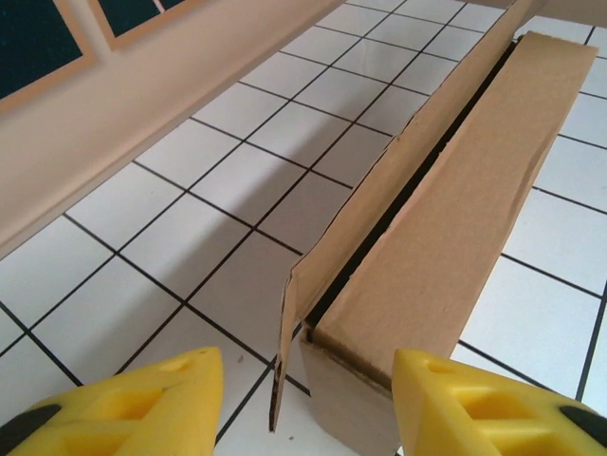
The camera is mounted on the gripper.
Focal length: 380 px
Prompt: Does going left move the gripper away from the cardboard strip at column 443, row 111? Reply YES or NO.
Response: YES

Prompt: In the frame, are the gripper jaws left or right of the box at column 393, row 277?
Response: left

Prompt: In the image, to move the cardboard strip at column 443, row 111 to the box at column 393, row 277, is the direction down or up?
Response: down

